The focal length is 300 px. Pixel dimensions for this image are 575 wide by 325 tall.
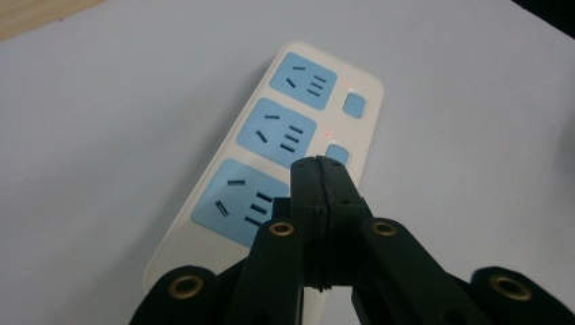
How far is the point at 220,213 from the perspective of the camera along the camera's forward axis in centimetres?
12.7

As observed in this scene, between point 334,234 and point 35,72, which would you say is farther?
point 35,72

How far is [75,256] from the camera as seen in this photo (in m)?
0.13

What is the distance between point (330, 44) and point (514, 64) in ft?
0.65

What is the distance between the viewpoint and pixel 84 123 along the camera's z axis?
161mm

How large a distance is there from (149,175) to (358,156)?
113 millimetres

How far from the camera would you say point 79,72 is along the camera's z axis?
0.17m

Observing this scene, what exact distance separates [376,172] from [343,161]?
48 mm

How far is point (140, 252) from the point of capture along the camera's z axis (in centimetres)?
14.0

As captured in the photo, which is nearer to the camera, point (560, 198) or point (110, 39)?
point (110, 39)

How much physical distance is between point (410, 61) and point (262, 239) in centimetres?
24.0

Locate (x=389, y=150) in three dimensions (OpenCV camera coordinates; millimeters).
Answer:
(71, -8, 204)

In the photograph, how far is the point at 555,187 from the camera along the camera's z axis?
226mm

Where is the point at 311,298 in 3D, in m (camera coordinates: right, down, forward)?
(0.008, 0.048, 0.103)

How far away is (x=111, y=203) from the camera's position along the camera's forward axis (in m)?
0.15

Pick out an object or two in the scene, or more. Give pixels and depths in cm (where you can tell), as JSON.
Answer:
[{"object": "power strip", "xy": [231, 163], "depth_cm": 13.8}, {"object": "blue switch", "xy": [336, 155]}]

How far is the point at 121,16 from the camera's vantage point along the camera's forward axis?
20.1 centimetres

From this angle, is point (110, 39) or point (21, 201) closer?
point (21, 201)
